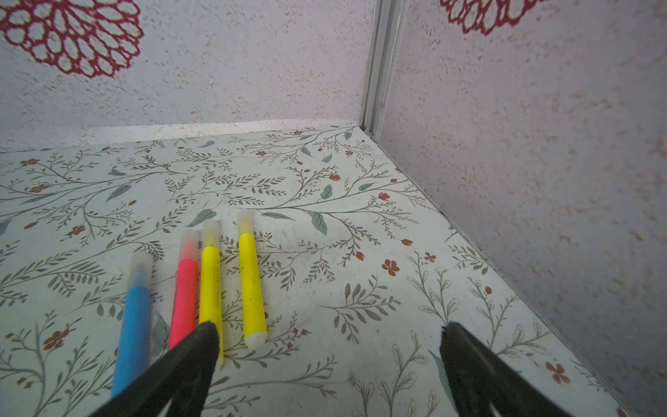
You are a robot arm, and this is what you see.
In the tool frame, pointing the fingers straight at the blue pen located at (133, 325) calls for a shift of 14 centimetres left and 6 centimetres down.
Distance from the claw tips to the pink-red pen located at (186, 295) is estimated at 14 centimetres.
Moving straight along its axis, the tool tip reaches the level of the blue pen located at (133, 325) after 5 centimetres.
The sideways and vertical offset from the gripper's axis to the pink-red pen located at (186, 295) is 11 centimetres left and 6 centimetres down.
